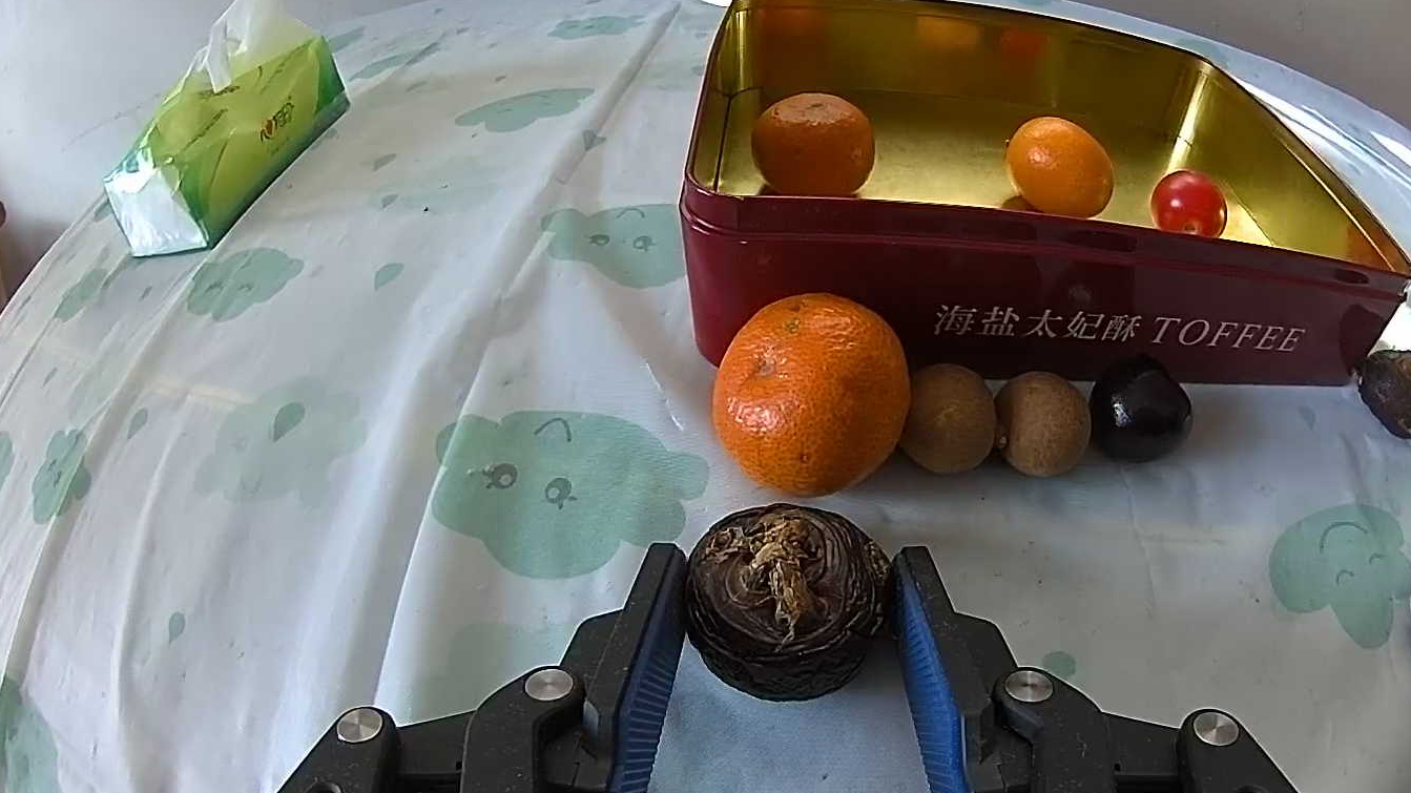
The orange at 814,381 lies, in relation to the red tomato at 1188,202, on the left side of it in the image.
Along the image's vertical axis, the red tomato at 1188,202 is displaced from the orange at 814,381 in this direction: up.
In terms of distance from the viewer, the red tomato at 1188,202 is, compared with the orange at 814,381, farther.
